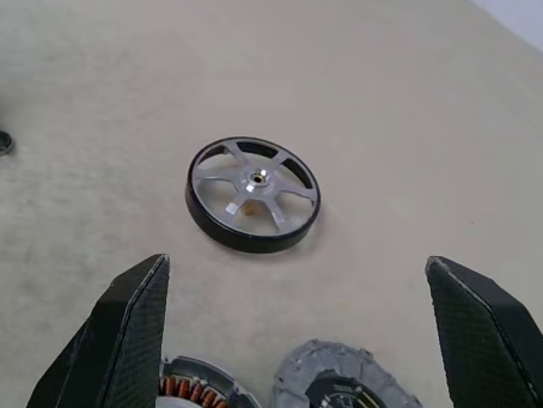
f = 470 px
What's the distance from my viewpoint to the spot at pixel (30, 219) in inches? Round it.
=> 10 inches
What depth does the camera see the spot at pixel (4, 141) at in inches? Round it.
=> 11 inches
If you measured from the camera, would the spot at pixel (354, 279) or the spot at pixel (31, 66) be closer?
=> the spot at pixel (354, 279)
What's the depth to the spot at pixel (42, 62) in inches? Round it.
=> 13 inches
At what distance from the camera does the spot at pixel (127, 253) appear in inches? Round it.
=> 10 inches
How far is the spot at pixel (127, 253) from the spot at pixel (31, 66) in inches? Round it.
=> 7 inches
